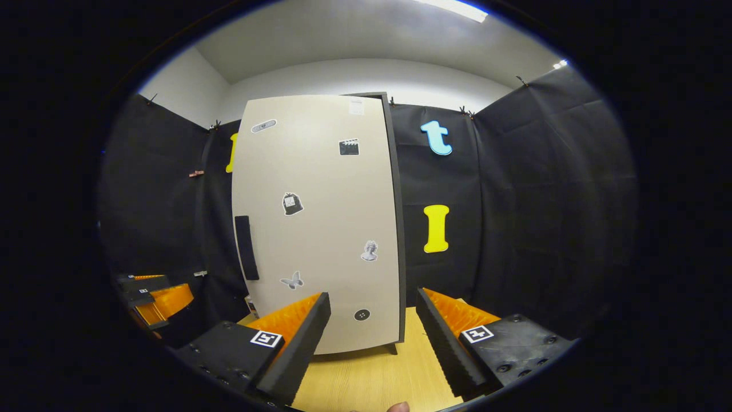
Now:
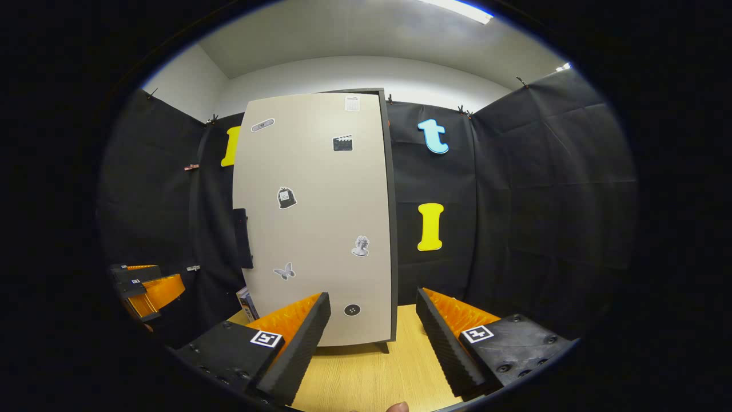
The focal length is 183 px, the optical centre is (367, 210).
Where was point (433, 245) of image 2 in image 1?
[440, 247]
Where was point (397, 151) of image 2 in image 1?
[401, 153]
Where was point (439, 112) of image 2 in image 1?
[441, 113]
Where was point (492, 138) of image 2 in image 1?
[495, 138]
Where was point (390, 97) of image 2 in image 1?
[392, 100]
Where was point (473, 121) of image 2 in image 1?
[475, 122]
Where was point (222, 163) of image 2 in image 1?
[226, 170]
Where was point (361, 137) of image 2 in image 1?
[366, 140]
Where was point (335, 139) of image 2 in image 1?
[341, 143]
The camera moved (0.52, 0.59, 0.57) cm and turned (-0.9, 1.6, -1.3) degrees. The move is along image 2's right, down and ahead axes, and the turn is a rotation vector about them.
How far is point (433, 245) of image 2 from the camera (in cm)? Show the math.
Same point in image 1: (440, 247)
Lens distortion: too large to triangulate
Depth by eye ≈ 107.2 cm
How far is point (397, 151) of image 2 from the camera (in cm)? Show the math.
Same point in image 1: (401, 153)
Lens distortion: too large to triangulate
Depth by eye ≈ 106.3 cm
